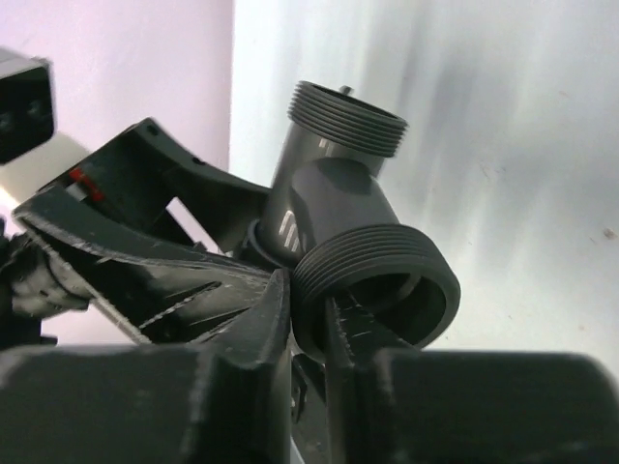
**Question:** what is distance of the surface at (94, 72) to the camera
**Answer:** It's roughly 56.0 centimeters from the lens.

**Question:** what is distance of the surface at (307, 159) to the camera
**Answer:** It's roughly 18.1 centimeters from the lens.

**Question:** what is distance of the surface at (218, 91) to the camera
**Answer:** It's roughly 64.7 centimeters from the lens.

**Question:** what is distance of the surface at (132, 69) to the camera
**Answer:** It's roughly 58.0 centimeters from the lens.

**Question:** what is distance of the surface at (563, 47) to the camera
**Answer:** It's roughly 17.7 centimeters from the lens.

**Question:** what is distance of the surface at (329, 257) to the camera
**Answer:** It's roughly 12.7 centimeters from the lens.

